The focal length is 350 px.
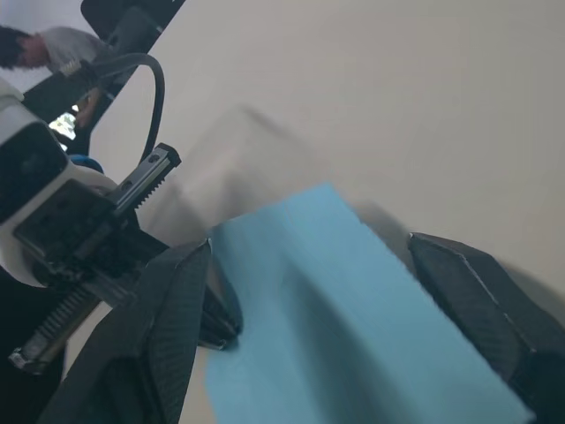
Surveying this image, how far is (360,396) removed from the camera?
8.2 cm

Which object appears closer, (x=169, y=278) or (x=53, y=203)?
(x=169, y=278)

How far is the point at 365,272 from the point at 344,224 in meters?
0.019

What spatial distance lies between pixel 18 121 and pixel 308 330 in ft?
0.391

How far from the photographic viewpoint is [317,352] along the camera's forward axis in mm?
97

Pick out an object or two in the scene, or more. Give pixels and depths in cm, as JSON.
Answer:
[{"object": "blue paper", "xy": [353, 335], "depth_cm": 9.1}]

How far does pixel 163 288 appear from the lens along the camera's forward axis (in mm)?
72

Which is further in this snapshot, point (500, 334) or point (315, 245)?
point (315, 245)

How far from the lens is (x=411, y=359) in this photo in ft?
0.260

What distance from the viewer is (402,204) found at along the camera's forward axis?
10.9 centimetres

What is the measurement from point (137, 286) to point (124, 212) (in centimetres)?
9.7

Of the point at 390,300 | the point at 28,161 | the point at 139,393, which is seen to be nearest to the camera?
the point at 139,393

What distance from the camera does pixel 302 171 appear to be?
15.9 centimetres

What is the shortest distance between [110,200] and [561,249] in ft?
0.543

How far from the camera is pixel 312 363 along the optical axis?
3.82 inches

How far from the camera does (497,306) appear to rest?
0.214 feet

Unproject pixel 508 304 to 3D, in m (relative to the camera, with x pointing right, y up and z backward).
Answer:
(0.043, -0.018, -0.065)

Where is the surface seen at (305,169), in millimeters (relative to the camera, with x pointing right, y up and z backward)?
(10, 18, -159)
